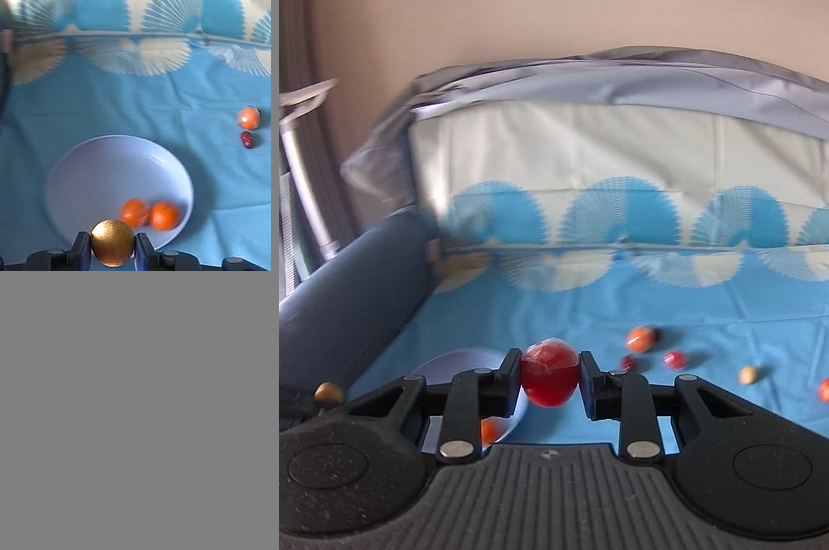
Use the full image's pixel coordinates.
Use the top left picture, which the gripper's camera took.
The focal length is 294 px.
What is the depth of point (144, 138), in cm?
44.6
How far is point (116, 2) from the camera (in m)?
0.584
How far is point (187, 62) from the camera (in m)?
0.621
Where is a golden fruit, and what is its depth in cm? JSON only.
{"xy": [112, 247], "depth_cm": 13.2}
